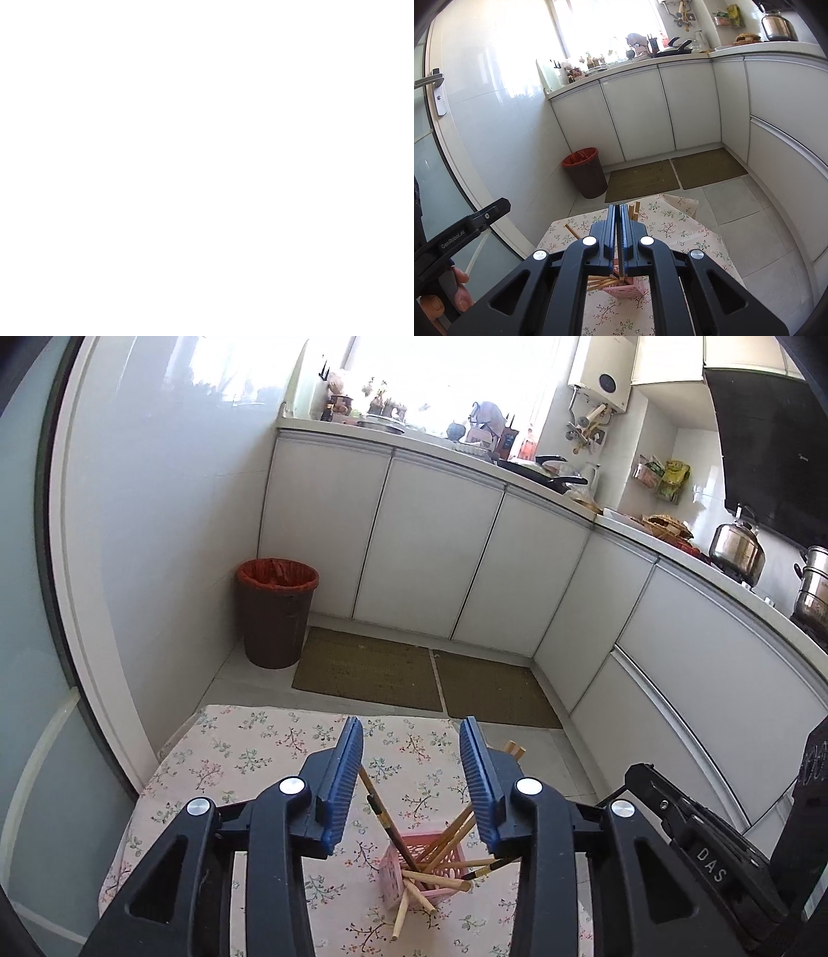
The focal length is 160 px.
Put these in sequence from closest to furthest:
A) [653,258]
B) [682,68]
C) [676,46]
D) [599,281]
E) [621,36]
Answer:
[653,258]
[599,281]
[682,68]
[676,46]
[621,36]

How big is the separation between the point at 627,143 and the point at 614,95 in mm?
365

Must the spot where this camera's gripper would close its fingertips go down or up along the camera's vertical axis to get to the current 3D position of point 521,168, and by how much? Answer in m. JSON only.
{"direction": "up", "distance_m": 0.050}

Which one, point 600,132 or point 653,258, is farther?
point 600,132

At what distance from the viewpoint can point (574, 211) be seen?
1052 millimetres

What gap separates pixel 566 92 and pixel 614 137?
0.484m

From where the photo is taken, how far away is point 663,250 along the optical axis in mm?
67

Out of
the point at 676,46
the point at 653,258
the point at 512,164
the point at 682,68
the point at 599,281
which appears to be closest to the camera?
the point at 653,258

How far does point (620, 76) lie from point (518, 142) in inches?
28.96

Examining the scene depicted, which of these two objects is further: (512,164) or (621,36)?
(621,36)

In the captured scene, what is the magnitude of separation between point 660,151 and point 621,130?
33.9cm

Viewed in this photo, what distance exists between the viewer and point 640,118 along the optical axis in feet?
3.470

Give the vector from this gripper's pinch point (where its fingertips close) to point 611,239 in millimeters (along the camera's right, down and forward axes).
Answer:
(-5, 1, -48)

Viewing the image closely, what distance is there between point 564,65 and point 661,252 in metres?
1.734

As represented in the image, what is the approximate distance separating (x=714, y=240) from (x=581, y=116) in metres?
1.077

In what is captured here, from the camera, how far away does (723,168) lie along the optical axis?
3.052 ft

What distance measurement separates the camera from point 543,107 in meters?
0.952

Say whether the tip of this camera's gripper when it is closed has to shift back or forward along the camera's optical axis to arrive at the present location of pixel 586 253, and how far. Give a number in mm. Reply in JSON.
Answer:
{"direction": "back", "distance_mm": 60}

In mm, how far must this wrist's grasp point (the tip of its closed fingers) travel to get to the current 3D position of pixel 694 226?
378

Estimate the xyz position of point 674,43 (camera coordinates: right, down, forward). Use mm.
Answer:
(448, -1021, 914)

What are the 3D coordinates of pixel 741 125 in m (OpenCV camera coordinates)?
(0.733, -0.270, 0.711)

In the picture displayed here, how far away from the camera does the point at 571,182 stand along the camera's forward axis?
3.804 ft

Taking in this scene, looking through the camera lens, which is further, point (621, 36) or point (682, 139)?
point (621, 36)

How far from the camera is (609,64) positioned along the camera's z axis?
134.7 centimetres

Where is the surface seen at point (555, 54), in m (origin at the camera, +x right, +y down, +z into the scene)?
(-0.613, -1.129, 1.153)

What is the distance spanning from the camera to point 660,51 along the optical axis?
3.140 feet

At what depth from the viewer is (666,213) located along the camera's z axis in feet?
1.559
